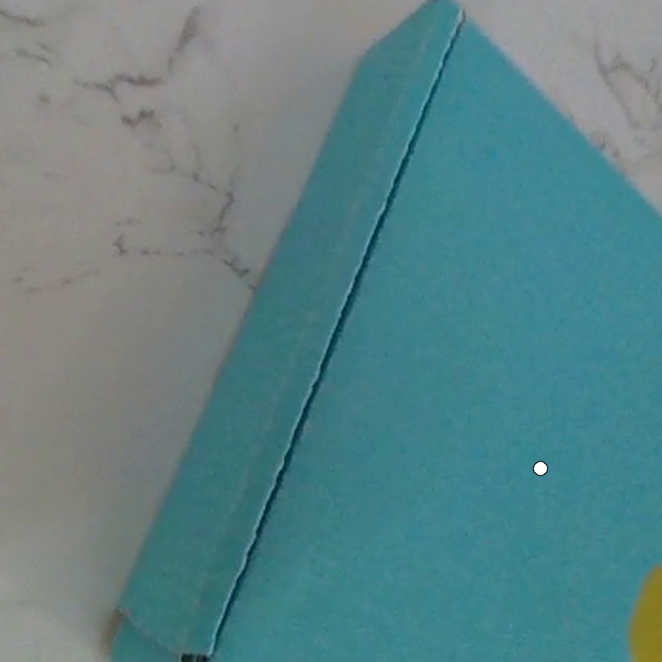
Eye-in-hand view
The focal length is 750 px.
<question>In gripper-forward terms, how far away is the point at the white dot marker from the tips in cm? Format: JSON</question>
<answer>{"value_cm": 4.9}</answer>
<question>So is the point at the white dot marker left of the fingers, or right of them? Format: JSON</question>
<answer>{"value": "right"}</answer>
